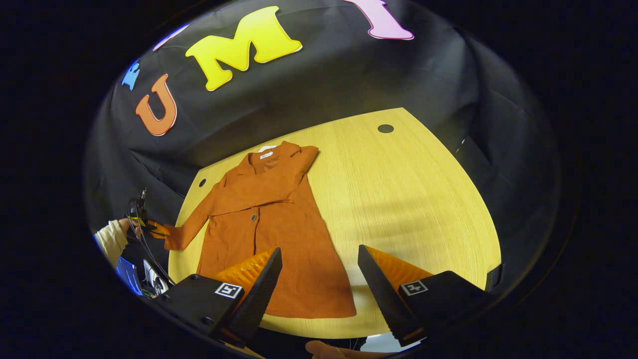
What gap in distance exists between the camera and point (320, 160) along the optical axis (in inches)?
18.80

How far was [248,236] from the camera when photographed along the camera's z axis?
358 millimetres

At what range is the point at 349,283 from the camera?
0.235m

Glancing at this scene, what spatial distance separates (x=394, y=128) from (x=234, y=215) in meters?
0.603

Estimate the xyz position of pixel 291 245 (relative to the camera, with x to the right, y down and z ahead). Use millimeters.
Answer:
(-60, 150, 317)

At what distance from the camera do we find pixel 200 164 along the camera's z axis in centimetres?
72.9

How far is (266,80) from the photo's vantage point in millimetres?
392

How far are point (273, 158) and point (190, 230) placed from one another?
0.479 m

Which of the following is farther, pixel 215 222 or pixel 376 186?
pixel 215 222

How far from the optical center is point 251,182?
49.6 centimetres

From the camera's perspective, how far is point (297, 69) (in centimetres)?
37.4

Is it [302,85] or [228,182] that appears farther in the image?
[228,182]

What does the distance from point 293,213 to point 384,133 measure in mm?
393

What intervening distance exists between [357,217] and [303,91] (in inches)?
18.57

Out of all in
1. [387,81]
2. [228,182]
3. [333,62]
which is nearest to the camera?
[333,62]

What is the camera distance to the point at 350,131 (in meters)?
0.532

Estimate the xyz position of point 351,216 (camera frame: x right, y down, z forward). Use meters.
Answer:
(0.067, 0.079, 0.331)

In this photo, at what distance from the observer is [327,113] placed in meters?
0.571

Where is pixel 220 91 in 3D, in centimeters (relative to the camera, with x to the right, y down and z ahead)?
(-34.4, -35.7, 38.5)

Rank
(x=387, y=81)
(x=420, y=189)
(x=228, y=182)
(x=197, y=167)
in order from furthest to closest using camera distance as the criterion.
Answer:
1. (x=197, y=167)
2. (x=228, y=182)
3. (x=387, y=81)
4. (x=420, y=189)

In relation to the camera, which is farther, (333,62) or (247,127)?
(247,127)

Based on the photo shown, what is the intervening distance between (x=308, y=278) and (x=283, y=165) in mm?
372

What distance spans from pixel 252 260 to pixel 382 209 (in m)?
0.278
